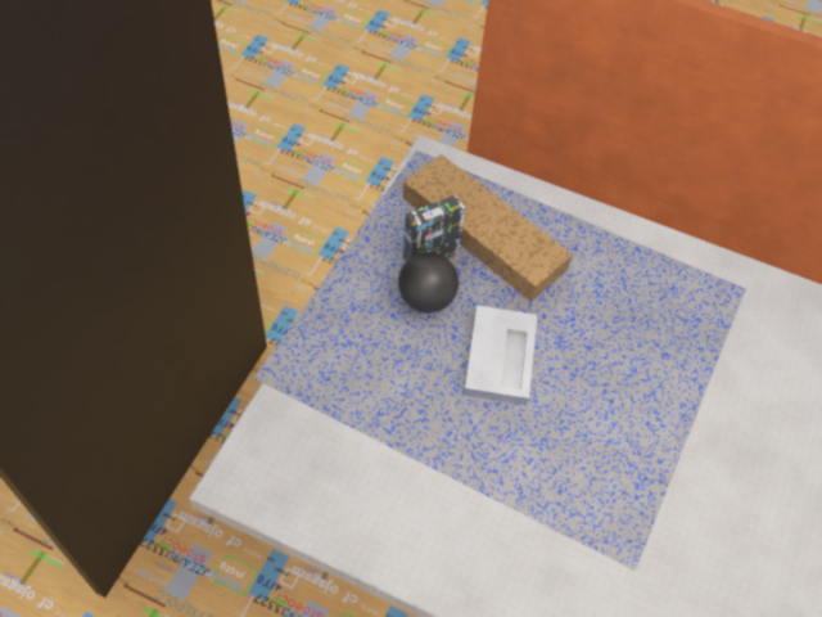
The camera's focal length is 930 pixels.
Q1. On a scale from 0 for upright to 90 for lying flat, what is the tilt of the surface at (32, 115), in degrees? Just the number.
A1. 0

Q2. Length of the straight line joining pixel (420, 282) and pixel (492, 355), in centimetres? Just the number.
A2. 10.9

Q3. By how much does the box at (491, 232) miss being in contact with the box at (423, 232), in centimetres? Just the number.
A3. 0.6

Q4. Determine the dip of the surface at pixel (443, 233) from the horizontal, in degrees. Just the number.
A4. 90

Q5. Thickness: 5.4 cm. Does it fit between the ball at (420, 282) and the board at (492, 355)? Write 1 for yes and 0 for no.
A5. 0

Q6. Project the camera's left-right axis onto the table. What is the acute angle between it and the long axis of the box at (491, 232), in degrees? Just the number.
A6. 45

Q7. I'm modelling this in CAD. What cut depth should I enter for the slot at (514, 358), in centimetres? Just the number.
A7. 1.1

